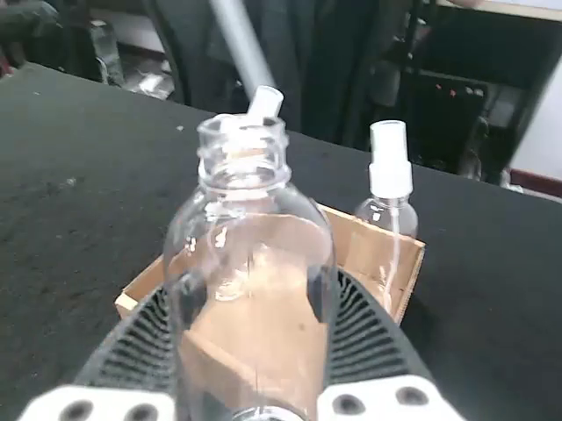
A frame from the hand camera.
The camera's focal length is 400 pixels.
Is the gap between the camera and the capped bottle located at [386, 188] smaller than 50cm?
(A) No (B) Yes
(B) Yes
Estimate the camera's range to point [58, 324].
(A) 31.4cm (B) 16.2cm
(A) 31.4cm
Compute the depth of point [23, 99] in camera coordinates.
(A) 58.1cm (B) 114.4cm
(A) 58.1cm
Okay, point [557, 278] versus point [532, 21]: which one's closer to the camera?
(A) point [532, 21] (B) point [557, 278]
(B) point [557, 278]
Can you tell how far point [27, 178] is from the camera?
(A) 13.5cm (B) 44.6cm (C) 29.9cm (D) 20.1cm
(B) 44.6cm
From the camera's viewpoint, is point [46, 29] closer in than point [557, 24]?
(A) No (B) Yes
(A) No
